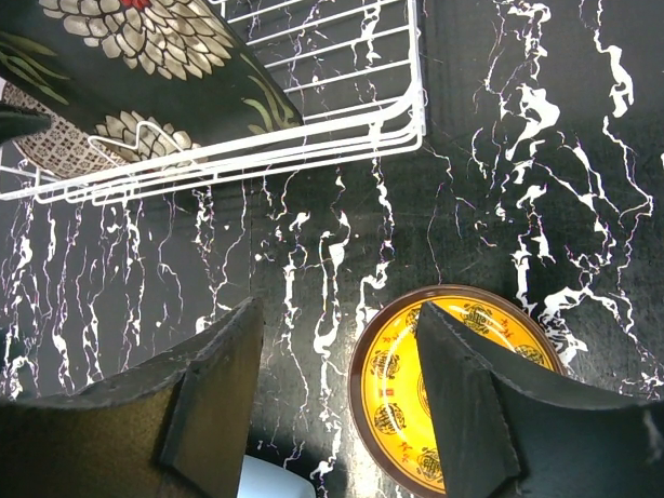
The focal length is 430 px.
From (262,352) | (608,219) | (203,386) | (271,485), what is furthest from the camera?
(262,352)

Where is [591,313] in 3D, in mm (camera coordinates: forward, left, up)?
(276, -173, -43)

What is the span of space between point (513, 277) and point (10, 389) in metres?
0.596

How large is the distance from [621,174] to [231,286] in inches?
12.84

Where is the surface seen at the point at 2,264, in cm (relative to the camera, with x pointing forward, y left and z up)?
(56.7, 43.9, -2.0)

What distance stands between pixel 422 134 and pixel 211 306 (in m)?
0.250

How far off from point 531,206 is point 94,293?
1.508ft

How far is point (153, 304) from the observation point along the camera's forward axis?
44.2cm

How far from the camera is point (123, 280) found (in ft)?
1.528

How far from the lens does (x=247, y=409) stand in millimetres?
126

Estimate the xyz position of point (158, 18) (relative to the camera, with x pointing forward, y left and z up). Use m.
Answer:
(0.284, 0.115, 0.153)

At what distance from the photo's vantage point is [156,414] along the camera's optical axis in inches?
2.63

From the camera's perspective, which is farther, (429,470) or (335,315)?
(335,315)

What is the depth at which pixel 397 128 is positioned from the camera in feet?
1.159

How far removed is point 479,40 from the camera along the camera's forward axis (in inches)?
13.14

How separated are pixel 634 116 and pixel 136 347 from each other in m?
0.481

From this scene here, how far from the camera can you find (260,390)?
0.374 m

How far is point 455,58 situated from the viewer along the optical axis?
1.115 ft

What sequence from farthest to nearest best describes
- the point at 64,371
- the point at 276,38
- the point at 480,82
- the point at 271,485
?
the point at 64,371 → the point at 276,38 → the point at 480,82 → the point at 271,485

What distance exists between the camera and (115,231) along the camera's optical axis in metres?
0.482

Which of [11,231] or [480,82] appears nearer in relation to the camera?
[480,82]

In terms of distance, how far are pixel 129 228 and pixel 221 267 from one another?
140 mm

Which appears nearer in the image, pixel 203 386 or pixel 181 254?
pixel 203 386
